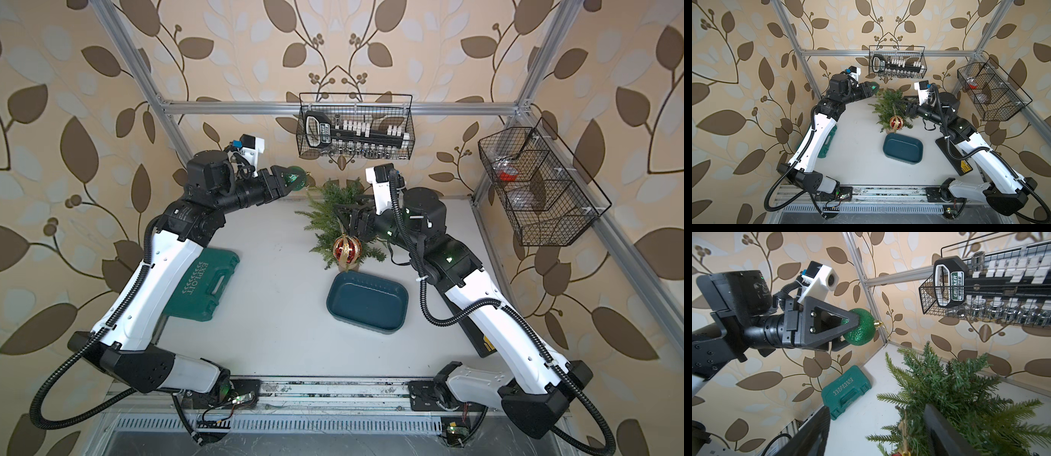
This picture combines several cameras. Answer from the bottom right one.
Left or right of the gripper: the round green glitter bauble at (860, 328)?
Answer: left
Advance the TCP 3 inches along its approach direction: would it remain short of the round green glitter bauble at (860, 328)?
Answer: yes
Teleop question: on the wrist feed, do I drive up or down to aim at the round green glitter bauble at (860, 328)?
Answer: up
